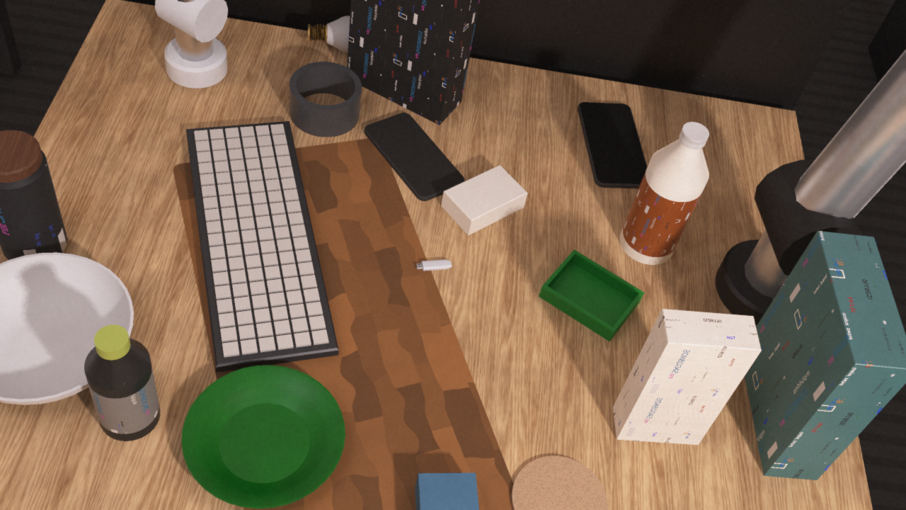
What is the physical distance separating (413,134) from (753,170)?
1.536 ft

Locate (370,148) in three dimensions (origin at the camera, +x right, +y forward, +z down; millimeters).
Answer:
(-107, 1279, -138)

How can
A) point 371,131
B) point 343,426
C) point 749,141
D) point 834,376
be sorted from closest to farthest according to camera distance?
1. point 834,376
2. point 343,426
3. point 371,131
4. point 749,141

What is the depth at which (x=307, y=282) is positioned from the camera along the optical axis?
1.109m

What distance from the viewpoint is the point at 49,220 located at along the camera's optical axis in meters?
1.056

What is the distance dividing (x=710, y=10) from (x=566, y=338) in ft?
1.779

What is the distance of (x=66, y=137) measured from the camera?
1223 millimetres

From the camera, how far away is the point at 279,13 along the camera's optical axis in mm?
1435

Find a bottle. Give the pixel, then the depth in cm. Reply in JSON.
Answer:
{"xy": [122, 384], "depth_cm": 90.5}

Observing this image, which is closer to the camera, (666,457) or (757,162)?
(666,457)

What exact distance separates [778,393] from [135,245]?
0.730 m

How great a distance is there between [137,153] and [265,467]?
0.464 meters

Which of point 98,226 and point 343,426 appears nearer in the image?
point 343,426

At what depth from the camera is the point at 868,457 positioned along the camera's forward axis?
2.027 metres

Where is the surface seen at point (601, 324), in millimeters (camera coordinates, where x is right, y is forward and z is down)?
(170, 1123, 79)

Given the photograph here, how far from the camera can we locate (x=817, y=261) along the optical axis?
38.30 inches

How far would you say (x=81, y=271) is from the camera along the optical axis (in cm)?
106.1

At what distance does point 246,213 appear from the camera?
116.1cm

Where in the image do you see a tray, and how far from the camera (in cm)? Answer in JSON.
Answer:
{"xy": [591, 295], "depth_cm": 117.0}
